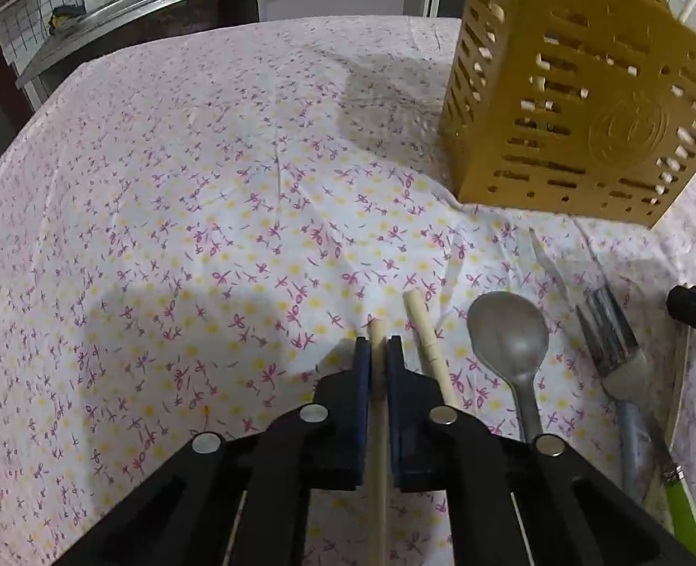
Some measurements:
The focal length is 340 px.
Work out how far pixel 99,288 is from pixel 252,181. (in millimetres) It's about 98 millimetres.
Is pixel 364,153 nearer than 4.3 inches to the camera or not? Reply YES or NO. NO.
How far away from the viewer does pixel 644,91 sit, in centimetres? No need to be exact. Its depth is about 9 centimetres.
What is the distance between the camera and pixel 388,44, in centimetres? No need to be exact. 26 centimetres, roughly.
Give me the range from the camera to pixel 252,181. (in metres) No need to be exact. Close to 0.17 metres.
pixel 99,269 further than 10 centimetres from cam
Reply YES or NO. YES.
